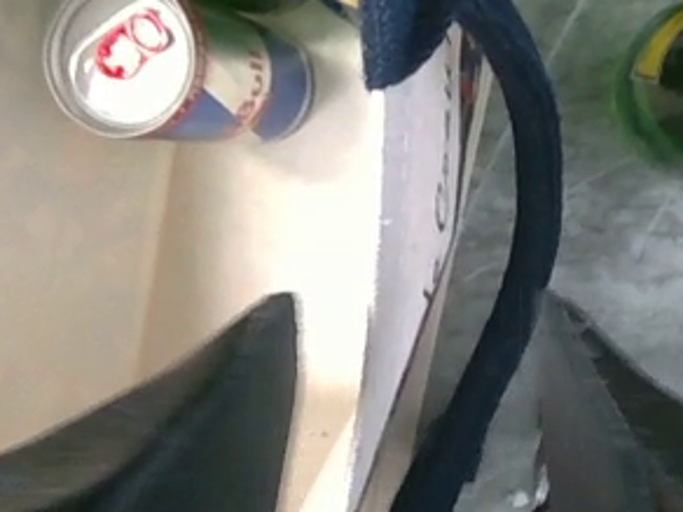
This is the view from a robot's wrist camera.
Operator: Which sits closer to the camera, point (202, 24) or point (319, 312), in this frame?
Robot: Of point (202, 24) and point (319, 312), the lower depth value goes to point (202, 24).
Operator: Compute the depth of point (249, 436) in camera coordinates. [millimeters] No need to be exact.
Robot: The distance between the lens and point (249, 436) is 119 mm.
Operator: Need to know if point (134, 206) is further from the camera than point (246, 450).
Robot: yes
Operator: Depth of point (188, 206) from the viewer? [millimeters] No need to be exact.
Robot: Relative to the camera, point (188, 206) sits at a depth of 436 mm.
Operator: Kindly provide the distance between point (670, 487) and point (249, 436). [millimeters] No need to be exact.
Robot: The real-world distance between point (670, 487) and point (249, 436) is approximately 60 mm.
